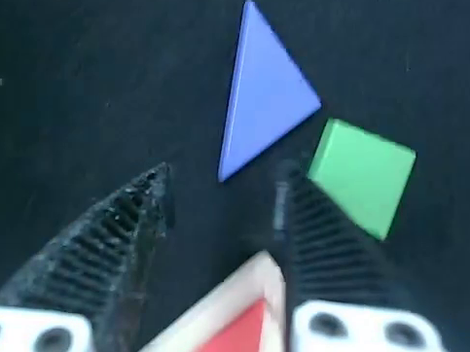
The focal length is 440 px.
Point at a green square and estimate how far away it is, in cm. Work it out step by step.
Position in the image: (364, 175)
Opposite edges: (313, 160), (401, 196)
Span in pixels = √((401 - 313)² + (196 - 160)²) = 95 px
True span ≈ 4.0 cm
Depth = focal length · true span / span in pixels = 440 · 4.0 / 95 = 18.5 cm
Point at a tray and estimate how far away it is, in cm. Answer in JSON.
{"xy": [237, 292], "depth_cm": 17.5}
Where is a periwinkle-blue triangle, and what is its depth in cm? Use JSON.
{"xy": [267, 97], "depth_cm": 17.7}
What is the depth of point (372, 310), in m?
0.08
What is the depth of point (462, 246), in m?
0.19
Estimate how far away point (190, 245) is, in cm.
17.6
